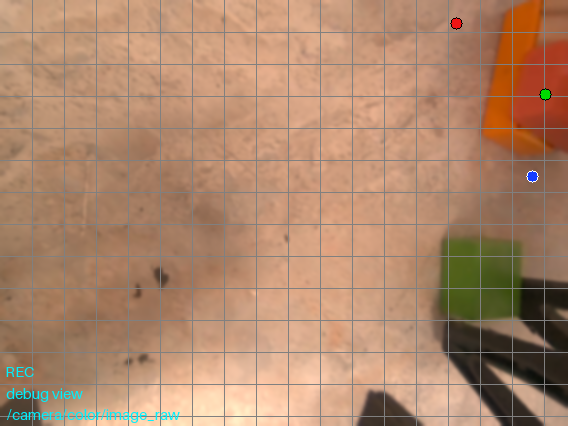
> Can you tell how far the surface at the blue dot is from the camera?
about 0.216 m
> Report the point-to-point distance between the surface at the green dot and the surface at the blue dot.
about 0.053 m
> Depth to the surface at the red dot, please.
about 0.186 m
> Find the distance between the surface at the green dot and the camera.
about 0.174 m
